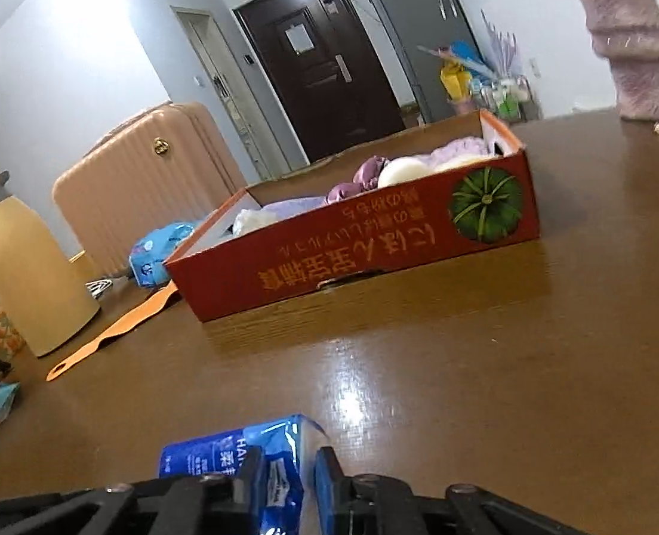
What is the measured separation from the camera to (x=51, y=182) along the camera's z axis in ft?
9.912

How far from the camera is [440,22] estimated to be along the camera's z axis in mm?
2637

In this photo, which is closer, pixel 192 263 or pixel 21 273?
pixel 192 263

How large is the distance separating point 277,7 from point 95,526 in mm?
5099

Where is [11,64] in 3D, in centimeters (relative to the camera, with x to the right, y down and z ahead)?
(-239.4, -177.7, 258.1)

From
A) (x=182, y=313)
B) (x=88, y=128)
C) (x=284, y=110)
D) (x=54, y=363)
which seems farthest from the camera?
(x=284, y=110)

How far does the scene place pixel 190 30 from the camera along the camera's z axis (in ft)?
11.185

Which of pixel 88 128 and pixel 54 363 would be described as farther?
pixel 88 128

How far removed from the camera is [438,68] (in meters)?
2.796

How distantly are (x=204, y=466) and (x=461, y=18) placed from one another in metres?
3.187

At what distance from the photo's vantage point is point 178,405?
30.4 cm

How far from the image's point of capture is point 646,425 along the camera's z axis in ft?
0.483

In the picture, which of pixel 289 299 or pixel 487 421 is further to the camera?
pixel 289 299

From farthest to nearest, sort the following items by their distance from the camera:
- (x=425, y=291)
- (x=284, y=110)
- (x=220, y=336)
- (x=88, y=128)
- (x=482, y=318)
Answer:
(x=284, y=110)
(x=88, y=128)
(x=220, y=336)
(x=425, y=291)
(x=482, y=318)

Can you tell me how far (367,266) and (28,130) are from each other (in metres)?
3.611

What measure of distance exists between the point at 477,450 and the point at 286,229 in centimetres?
23.2

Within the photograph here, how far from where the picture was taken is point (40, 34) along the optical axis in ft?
8.107

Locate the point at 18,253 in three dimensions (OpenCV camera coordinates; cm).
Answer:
(-45.9, -4.3, 54.8)

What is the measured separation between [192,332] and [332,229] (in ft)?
0.580

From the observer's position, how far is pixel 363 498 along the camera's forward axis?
0.092m

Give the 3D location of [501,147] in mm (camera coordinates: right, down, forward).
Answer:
(159, -116, 381)

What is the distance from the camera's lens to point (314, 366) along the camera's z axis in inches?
11.18

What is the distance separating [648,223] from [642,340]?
143 millimetres
